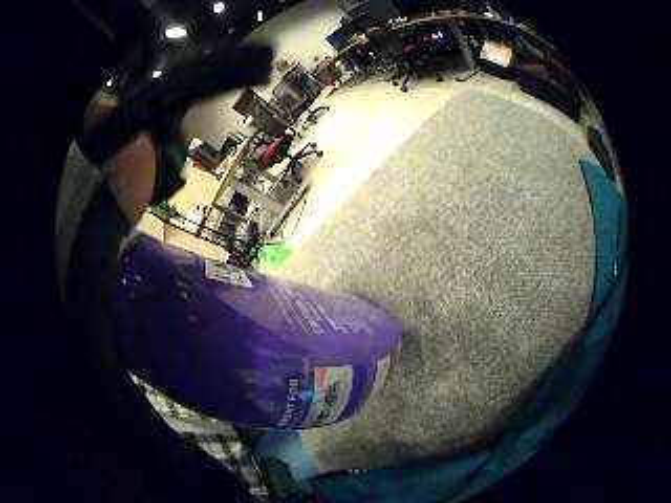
[request] how far away is the spot at pixel [428, 267] from the camera in this shot
No need to be exact.
[reply] 96mm
[request] Relative to the camera, is the spot at pixel [370, 294] nearer than the spot at pixel [414, 325]? (Y/N)
[reply] N
[request] The spot at pixel [456, 277] is how far from the camera? No need to be exact.
[reply] 83mm
[request] How far from the camera would you say the spot at pixel [474, 208] is? No need to be exact.
[reply] 87mm
[request] How much distance separates the camera from the spot at pixel [428, 334]? No need to be exact.
[reply] 80mm
[request] Depth to the spot at pixel [397, 263], please. No need to be exact.
[reply] 112mm
[request] What is the true 3D distance from the spot at pixel [428, 334] to the spot at pixel [428, 267]? No need to be exact.
[reply] 43mm
